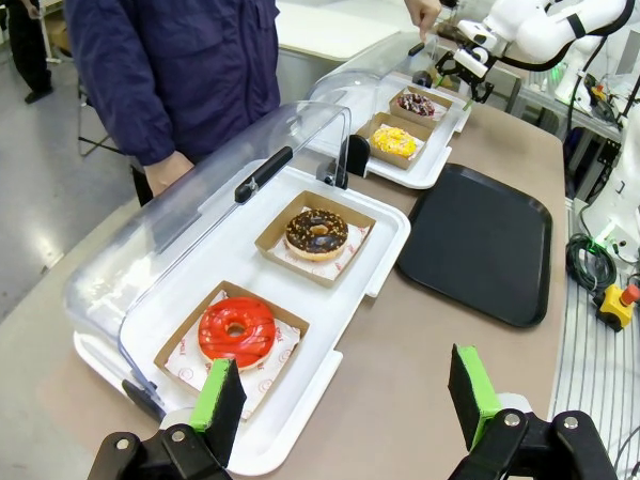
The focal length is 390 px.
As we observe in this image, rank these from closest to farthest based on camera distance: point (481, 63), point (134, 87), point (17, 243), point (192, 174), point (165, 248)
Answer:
point (165, 248) → point (192, 174) → point (134, 87) → point (481, 63) → point (17, 243)

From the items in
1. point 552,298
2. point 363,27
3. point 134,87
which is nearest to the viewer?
point 134,87

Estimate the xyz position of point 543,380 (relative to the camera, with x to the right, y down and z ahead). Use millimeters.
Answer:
(313, 195, 456)

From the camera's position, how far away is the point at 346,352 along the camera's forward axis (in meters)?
0.473

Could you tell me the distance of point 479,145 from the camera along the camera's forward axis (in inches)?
33.74

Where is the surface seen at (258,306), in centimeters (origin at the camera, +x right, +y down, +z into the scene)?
(-7.6, 8.1, 46.5)

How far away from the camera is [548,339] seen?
0.502m

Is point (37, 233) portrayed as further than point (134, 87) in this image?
Yes

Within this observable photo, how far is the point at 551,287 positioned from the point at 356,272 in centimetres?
34.6

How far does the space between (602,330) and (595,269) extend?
0.578ft

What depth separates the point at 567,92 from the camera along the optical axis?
177.6cm

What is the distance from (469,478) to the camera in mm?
71

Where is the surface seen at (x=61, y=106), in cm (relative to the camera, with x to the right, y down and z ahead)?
(-208.6, -108.3, 250.8)

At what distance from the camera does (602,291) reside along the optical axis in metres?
0.746

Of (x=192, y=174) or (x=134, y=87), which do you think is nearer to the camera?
(x=192, y=174)

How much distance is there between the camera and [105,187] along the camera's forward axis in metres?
1.887

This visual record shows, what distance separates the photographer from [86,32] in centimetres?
42.9

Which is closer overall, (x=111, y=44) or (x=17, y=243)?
(x=111, y=44)

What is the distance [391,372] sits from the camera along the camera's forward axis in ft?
1.502

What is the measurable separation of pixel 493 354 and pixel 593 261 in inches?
22.55

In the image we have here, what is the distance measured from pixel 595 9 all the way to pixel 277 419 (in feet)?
2.927

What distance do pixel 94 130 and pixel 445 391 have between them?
263.2 centimetres

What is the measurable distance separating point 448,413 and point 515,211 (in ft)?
1.480
